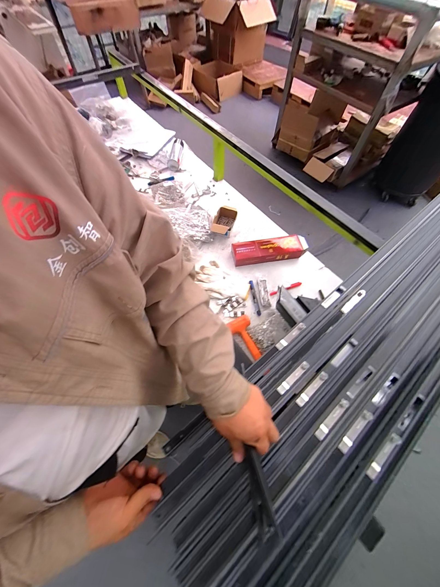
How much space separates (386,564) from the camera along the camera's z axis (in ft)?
3.000

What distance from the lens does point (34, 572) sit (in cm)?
26.3

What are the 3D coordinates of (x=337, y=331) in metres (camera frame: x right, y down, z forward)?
(0.264, 0.086, 0.488)

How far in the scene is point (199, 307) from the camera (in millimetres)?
337

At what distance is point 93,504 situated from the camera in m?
0.319

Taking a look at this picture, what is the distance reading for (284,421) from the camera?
0.398 m

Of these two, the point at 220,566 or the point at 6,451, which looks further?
the point at 220,566

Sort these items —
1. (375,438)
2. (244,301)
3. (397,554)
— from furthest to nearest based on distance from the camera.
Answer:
(397,554)
(244,301)
(375,438)

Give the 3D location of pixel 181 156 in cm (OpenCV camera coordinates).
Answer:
(-22.0, -78.9, 124.3)

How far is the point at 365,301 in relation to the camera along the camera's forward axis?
52.4 cm

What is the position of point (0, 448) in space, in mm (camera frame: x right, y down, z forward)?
(-192, 135, 189)

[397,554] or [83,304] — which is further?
[397,554]

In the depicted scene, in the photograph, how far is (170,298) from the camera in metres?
0.317

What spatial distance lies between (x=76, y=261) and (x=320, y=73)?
7.828 ft

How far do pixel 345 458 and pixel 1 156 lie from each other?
0.549 metres

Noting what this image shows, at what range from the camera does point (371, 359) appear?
0.443 m

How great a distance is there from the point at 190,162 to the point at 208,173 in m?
0.160

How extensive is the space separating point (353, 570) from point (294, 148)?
2804mm

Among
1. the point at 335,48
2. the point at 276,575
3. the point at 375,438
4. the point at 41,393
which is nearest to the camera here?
the point at 41,393

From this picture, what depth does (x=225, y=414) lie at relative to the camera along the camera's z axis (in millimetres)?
316

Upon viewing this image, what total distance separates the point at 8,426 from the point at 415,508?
152.7cm

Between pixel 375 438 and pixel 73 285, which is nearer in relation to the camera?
pixel 73 285

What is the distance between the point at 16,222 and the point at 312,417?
1.588 ft
